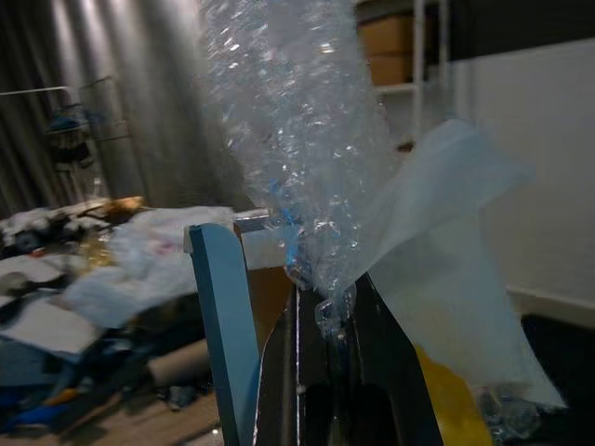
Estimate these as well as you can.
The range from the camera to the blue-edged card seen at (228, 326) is 80 mm.
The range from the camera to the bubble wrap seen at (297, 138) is 101 mm.
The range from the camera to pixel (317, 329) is 75 mm.
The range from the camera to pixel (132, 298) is 373 mm.
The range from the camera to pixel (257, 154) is 104 mm.
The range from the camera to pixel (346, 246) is 86 mm.
